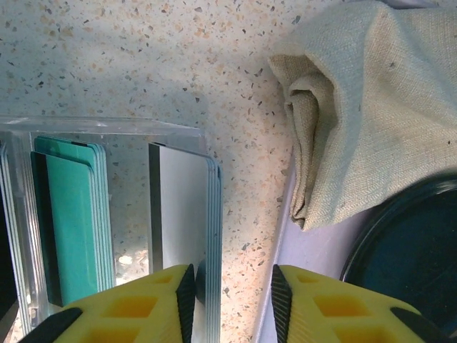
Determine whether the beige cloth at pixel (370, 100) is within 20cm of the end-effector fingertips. yes
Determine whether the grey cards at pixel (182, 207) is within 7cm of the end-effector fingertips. yes
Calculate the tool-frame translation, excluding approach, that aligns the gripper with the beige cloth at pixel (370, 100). right: 7.3cm, up: 4.2cm
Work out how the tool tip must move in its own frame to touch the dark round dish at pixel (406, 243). right: 11.4cm, down: 4.8cm, forward: 7.5cm
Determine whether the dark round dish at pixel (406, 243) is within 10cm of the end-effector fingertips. no
